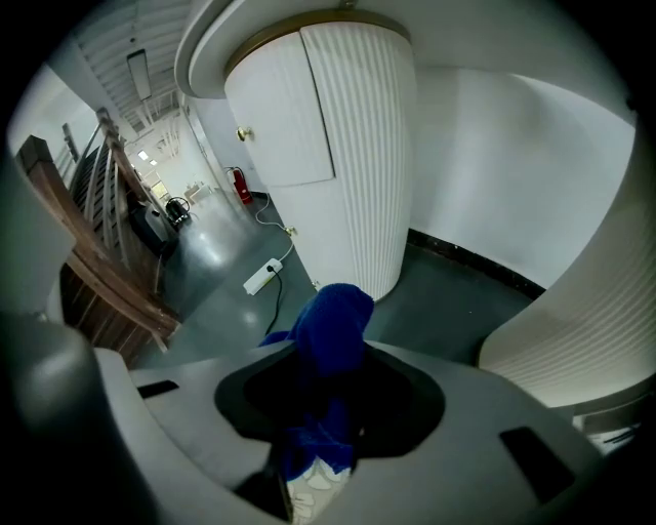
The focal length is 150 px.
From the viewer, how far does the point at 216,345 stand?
23.54 inches

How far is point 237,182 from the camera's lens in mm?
1519

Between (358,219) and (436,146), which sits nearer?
(358,219)

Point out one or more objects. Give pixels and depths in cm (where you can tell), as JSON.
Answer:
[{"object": "cloth", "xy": [330, 337], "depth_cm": 8.3}, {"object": "cream seat", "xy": [313, 494]}]

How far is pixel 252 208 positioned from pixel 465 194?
1739mm

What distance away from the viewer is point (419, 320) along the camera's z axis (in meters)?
0.508

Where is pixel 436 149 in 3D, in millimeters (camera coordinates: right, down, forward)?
(371, -394, 398)

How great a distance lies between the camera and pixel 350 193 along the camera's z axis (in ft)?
0.829

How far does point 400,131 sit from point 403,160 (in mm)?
53

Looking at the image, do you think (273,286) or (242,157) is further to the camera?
(242,157)

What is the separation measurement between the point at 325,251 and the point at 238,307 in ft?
2.059

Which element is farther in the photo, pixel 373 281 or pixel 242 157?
pixel 242 157

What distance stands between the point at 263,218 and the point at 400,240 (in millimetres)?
1211

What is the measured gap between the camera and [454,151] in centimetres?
36.0

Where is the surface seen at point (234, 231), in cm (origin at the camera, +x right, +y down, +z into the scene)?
(-87.2, -29.8, 128.9)

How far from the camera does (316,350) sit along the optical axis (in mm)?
81

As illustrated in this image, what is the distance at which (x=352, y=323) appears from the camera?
0.090 metres

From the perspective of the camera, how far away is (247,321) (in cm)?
65.6
